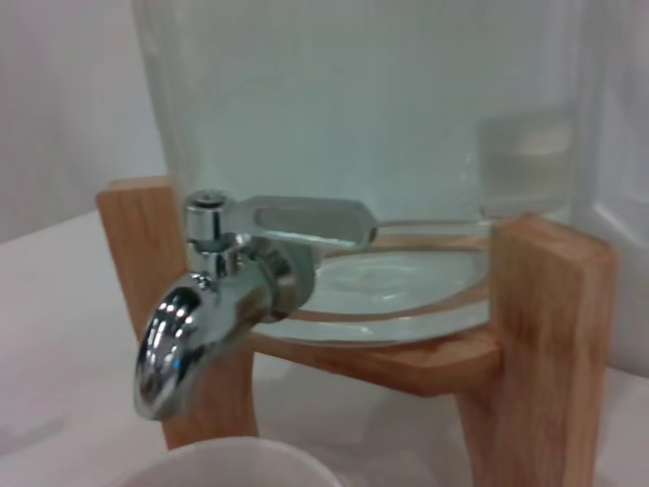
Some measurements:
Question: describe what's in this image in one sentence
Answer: A clear drink dispenser with a shiny chrome tap sits in a wooden stand on a white surface, with the rim of a white cup-like container visible below the spout.

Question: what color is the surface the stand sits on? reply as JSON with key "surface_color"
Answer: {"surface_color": "white"}

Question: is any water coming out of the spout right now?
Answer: no, nothing flowing

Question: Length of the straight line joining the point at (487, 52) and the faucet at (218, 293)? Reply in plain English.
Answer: The distance from the point at (487, 52) to the faucet at (218, 293) is 117 millimetres.

